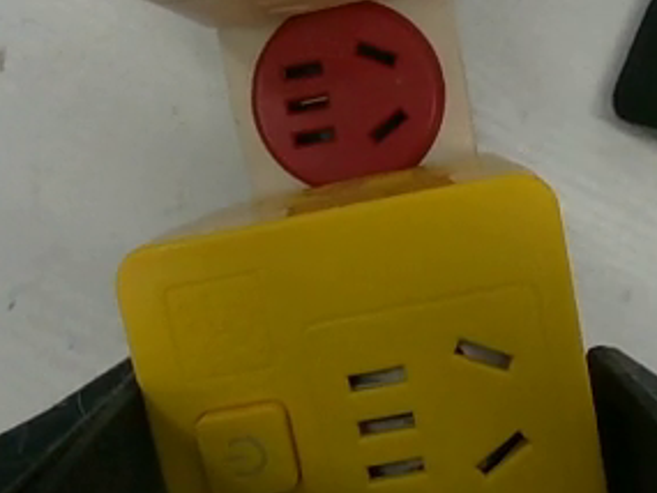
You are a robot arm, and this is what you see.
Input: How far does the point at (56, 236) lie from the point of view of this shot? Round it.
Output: Approximately 0.21 m.
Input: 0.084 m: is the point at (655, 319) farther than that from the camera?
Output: Yep.
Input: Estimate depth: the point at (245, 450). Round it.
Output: Approximately 0.12 m.
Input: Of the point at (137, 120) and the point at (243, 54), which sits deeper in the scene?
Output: The point at (137, 120).
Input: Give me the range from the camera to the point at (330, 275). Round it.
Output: Approximately 0.12 m.
